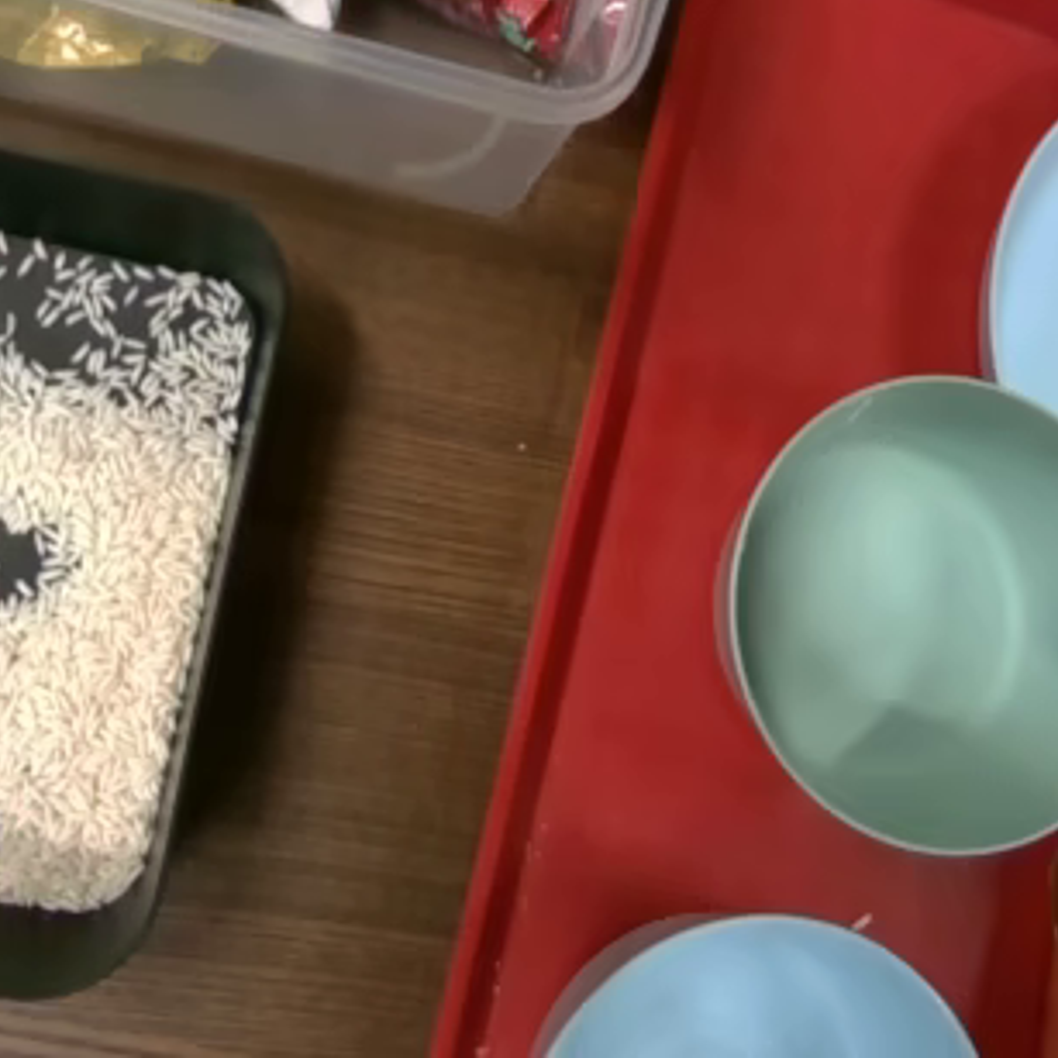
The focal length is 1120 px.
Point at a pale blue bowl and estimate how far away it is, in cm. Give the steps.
Pixel: (753, 987)
Edges: (570, 987), (928, 987)
Size in pixels = 928 − 570 = 358 px
Actual size ≈ 8.6 cm
Distance = focal length × actual size ÷ size in pixels = 1120 × 8.6 ÷ 358 = 26.9 cm
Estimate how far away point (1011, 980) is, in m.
0.32
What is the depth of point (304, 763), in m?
0.29
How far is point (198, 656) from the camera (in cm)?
26.5
